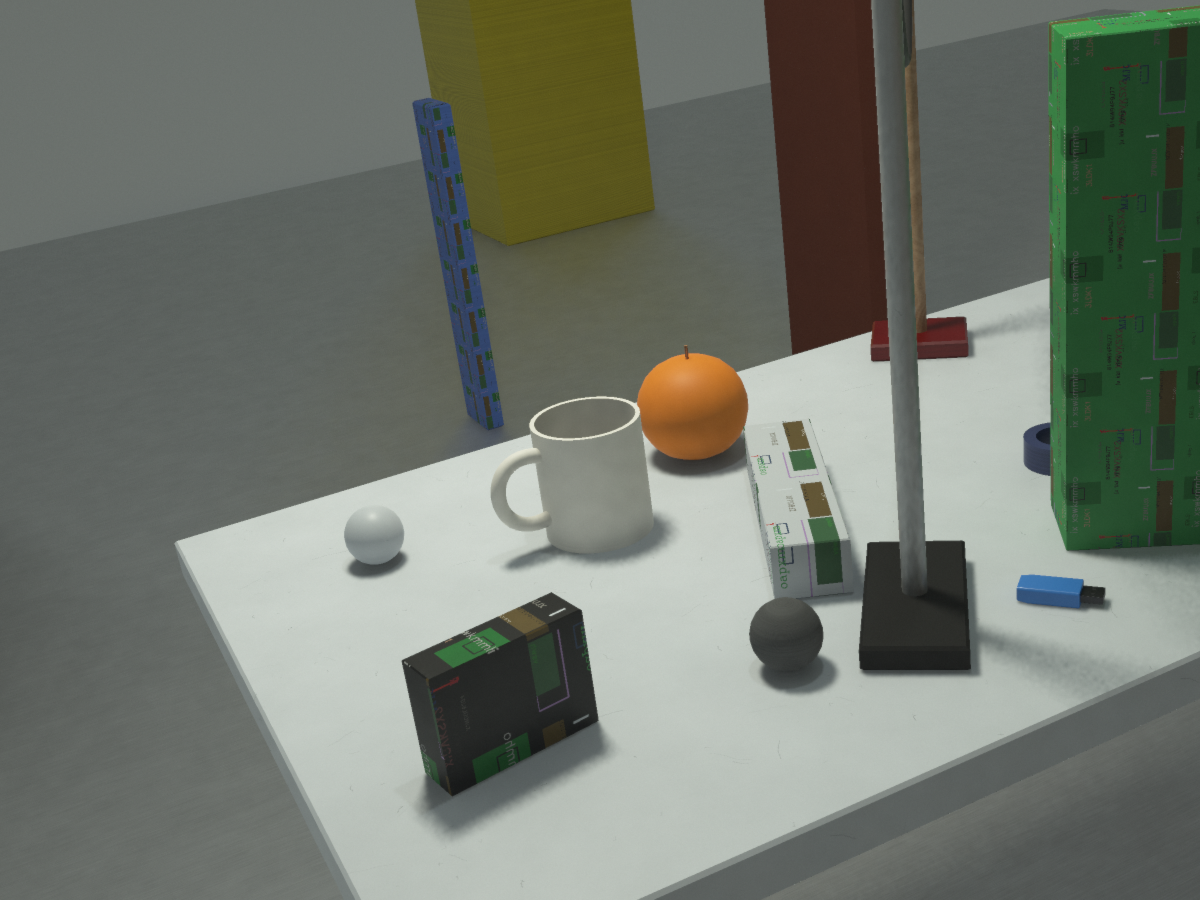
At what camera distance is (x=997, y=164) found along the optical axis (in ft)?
13.773

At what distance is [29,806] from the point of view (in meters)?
1.812

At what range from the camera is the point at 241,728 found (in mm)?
1916

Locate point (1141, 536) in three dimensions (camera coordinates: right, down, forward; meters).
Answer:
(0.320, 0.051, 0.847)

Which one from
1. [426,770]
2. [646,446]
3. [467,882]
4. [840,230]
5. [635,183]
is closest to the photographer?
[467,882]

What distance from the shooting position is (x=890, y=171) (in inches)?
27.93

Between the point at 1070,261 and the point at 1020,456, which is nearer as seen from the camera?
the point at 1070,261

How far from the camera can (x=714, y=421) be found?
39.76 inches

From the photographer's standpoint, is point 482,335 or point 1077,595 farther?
point 482,335

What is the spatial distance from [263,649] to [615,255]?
3.031 m

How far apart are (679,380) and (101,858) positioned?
3.542 feet

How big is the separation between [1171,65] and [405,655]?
53.0cm

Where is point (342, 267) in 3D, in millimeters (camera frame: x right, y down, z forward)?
(-733, -520, 4079)

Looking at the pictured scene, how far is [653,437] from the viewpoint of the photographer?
103.0cm

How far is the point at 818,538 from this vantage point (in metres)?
0.835

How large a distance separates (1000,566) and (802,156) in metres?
1.619

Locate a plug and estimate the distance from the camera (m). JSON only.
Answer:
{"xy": [1057, 591], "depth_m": 0.798}

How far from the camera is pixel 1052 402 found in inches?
34.48
